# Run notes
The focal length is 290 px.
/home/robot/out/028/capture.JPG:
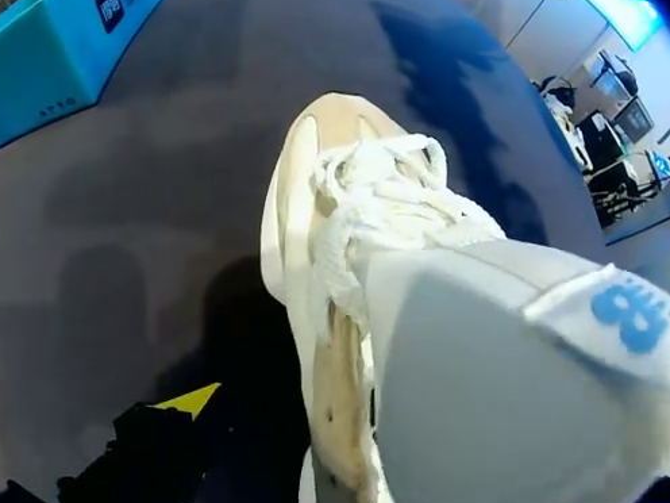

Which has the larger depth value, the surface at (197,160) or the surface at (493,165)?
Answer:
surface at (493,165)
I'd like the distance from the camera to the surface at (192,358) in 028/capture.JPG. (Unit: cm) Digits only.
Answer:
14.2
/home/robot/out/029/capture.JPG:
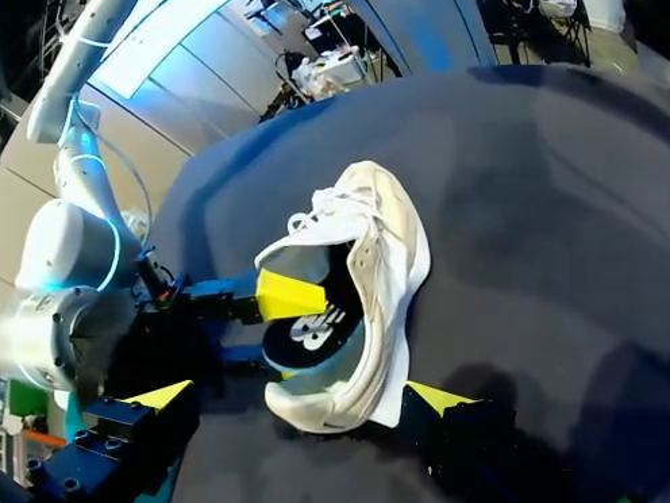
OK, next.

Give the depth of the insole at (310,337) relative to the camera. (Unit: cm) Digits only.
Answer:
19.7
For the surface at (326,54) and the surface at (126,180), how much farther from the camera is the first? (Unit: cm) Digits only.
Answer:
51.0
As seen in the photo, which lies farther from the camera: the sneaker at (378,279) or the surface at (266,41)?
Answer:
surface at (266,41)
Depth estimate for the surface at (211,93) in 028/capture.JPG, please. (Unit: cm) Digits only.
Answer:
20.1
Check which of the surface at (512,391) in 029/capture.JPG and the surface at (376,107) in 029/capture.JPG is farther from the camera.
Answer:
surface at (376,107) in 029/capture.JPG
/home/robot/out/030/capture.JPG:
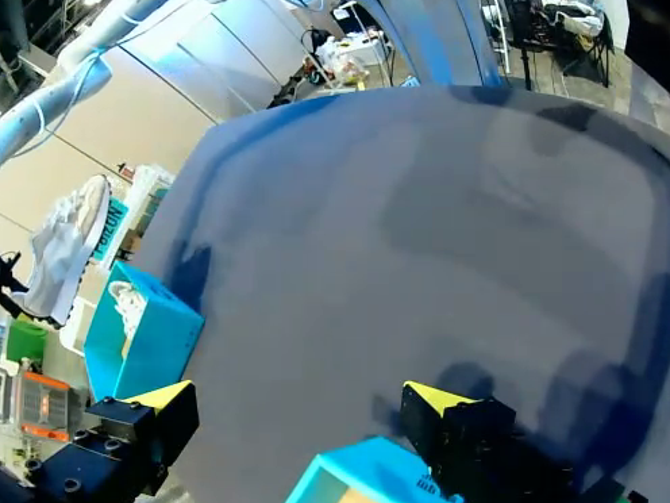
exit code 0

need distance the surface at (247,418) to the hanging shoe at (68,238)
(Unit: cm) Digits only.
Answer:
42.6
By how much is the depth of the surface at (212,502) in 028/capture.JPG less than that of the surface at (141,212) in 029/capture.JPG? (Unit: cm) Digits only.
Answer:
133.8
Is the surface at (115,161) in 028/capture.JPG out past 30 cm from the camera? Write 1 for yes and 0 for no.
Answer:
0
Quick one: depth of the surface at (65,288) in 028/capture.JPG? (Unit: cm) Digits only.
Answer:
13.0
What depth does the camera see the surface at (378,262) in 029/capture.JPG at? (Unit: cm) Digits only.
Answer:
20.7
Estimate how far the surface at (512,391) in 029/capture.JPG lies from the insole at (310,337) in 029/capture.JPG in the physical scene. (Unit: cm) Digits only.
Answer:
17.9
